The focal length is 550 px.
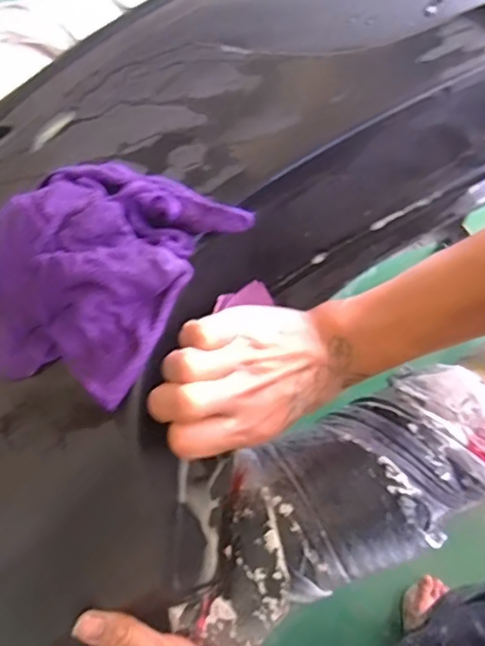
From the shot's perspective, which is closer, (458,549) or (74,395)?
(74,395)

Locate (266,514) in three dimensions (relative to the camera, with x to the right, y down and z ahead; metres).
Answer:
(0.017, 0.134, 0.389)

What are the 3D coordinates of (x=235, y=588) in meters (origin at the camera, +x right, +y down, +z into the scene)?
(-0.005, 0.177, 0.371)

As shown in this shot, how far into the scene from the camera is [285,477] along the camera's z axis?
1.336 ft

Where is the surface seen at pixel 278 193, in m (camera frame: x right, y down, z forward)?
(0.025, -0.089, 0.376)

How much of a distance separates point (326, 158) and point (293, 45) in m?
0.142

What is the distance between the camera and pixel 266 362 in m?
0.346

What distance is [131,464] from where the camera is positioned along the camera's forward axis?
1.064 ft

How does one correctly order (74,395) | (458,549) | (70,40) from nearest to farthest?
(74,395) → (70,40) → (458,549)

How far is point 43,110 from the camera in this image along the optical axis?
1.583 ft

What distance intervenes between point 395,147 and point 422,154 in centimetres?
3.2

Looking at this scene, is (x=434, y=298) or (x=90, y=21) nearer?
(x=434, y=298)

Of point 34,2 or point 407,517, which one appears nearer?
point 407,517

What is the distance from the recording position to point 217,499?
0.396 m

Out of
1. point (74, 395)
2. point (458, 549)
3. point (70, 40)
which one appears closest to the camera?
point (74, 395)

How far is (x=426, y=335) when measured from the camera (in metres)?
0.351

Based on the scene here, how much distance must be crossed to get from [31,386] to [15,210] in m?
0.112

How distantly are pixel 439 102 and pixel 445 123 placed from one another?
2.4 cm

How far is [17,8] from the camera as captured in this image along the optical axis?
671mm

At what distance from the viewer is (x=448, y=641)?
1.492 feet

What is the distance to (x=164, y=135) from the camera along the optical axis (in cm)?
42.2

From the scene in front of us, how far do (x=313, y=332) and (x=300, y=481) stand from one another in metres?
0.117

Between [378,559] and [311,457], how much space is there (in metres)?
0.084
